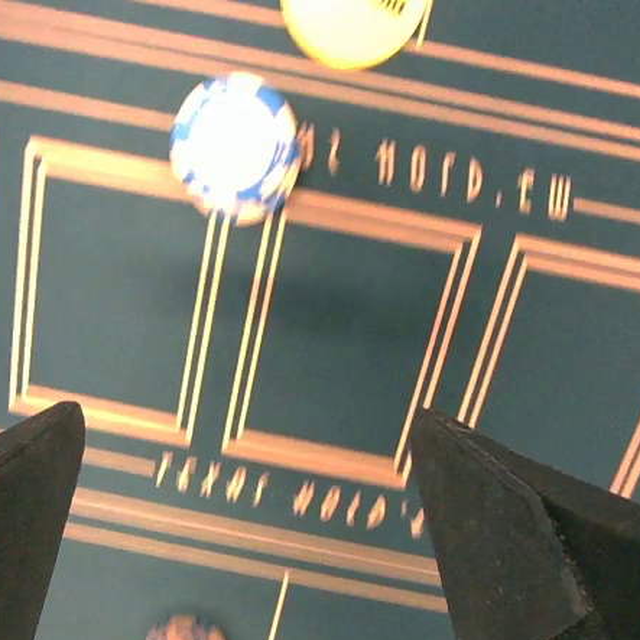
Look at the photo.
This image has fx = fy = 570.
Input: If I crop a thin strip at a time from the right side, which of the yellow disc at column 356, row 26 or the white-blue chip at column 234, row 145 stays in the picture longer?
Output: the white-blue chip
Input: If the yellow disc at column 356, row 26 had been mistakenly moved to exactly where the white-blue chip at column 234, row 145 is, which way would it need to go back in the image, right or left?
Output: right
